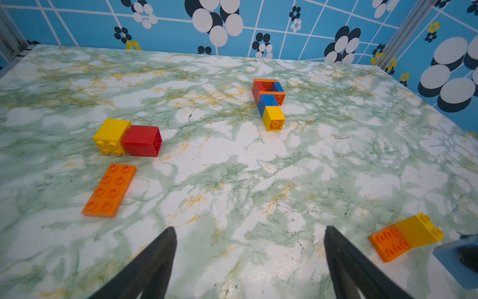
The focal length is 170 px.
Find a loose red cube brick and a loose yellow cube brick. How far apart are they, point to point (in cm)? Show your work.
Loose red cube brick: pixel (142, 141), depth ≈ 24.5 cm
Loose yellow cube brick: pixel (112, 135), depth ≈ 24.1 cm
Difference in the image plane ≈ 4.1 cm
Depth difference = 24.5 − 24.1 = 0.4 cm
Total distance = √(difference in the image plane² + depth difference²) = √(4.1² + 0.4²) = 4.1 cm
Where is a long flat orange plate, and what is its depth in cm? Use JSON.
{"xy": [110, 190], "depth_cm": 21.1}
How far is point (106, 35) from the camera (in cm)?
44.9
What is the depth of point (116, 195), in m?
0.211
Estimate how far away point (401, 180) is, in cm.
32.9
